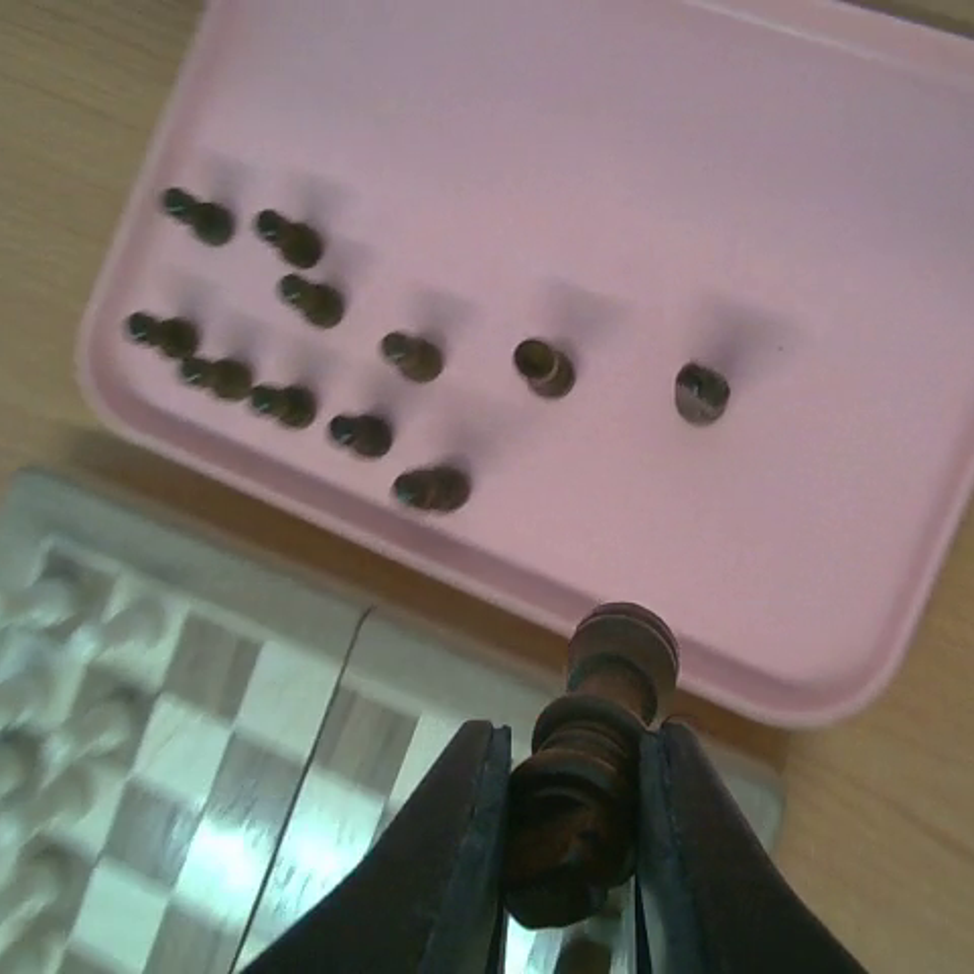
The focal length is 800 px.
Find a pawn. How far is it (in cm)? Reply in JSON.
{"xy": [299, 244], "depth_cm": 27.7}
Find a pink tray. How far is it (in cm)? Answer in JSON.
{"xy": [826, 203], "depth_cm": 26.1}
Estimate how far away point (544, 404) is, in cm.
27.3
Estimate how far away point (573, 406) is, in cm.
27.1
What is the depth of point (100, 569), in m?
0.272
